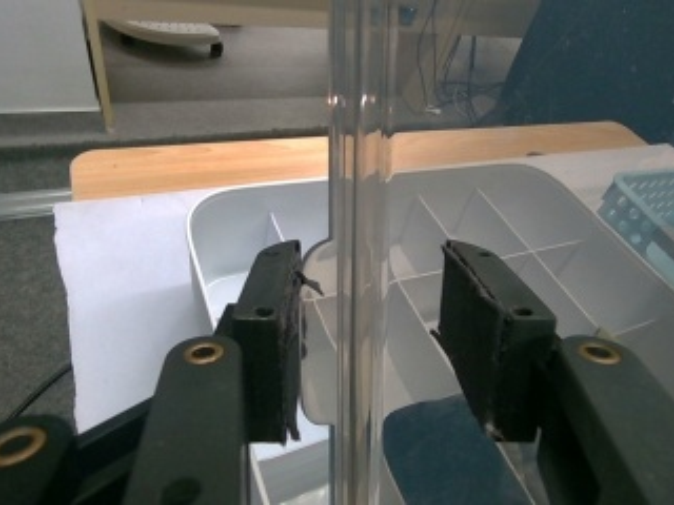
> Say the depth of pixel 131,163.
428 mm
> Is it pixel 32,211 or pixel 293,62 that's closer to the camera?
Pixel 32,211
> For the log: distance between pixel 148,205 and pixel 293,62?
1726 mm
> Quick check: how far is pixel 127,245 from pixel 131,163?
127 mm
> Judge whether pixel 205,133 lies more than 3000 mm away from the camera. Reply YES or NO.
NO
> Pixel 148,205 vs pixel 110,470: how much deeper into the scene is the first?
306 mm
